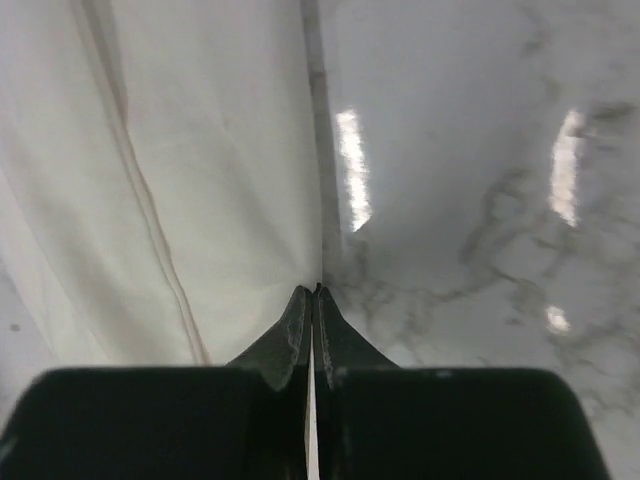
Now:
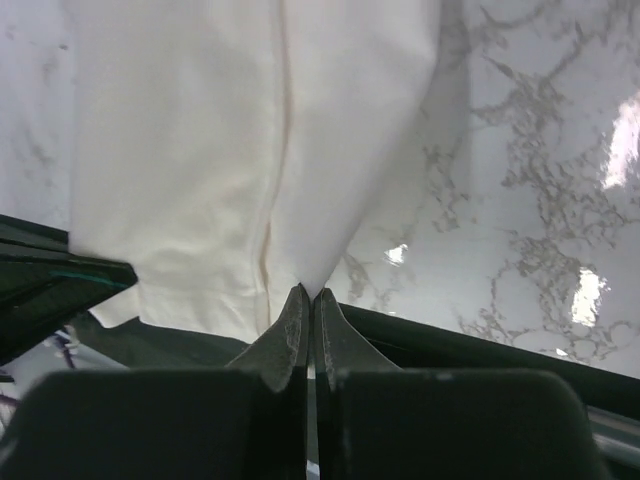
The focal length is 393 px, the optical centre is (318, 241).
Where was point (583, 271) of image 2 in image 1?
out of view
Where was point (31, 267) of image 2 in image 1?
moved
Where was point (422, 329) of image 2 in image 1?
out of view
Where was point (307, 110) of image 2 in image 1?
hidden
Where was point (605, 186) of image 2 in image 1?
out of view
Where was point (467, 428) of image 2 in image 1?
on the gripper
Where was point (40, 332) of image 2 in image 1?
moved
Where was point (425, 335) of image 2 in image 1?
out of view
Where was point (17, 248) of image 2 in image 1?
moved
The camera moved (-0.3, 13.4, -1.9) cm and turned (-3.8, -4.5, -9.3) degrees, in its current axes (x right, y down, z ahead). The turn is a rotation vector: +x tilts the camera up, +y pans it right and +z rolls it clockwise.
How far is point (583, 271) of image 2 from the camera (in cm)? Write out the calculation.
Same point in image 1: out of view, so can't triangulate
Depth by eye ≈ 16.6 cm
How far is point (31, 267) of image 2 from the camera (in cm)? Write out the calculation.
Same point in image 1: it moved, so can't triangulate
Depth by eye ≈ 19.6 cm
